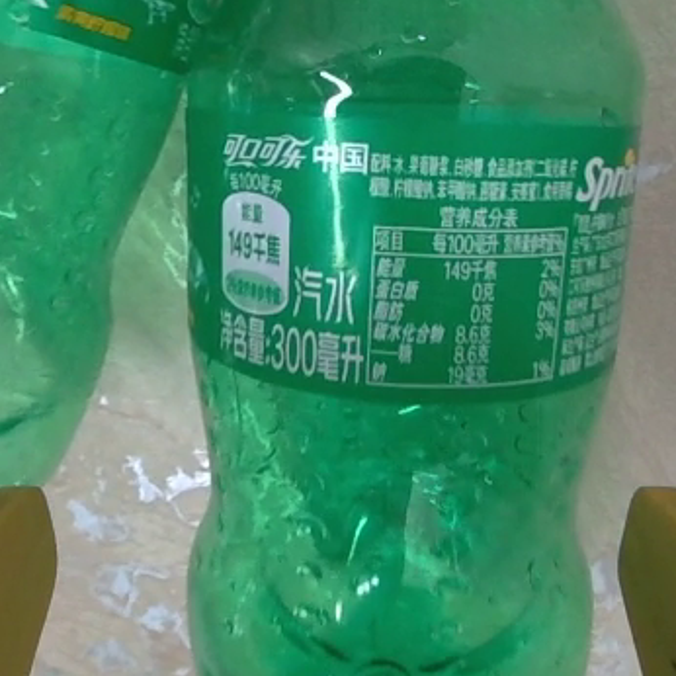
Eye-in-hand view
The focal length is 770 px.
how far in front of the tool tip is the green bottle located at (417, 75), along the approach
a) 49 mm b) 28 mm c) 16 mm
c)
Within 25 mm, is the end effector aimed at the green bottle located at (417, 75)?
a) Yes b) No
b)
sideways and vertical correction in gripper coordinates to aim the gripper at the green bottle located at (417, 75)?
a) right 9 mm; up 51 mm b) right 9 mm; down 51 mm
a)
